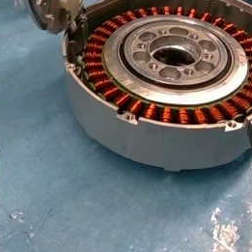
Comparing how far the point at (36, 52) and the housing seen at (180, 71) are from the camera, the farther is the point at (36, 52).
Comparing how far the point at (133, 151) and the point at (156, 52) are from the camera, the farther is the point at (156, 52).
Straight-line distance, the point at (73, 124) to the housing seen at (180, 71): 4.9 centimeters.
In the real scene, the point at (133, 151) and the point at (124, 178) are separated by 1.4 centimeters, point to point.
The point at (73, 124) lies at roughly 16.2 centimeters from the camera.
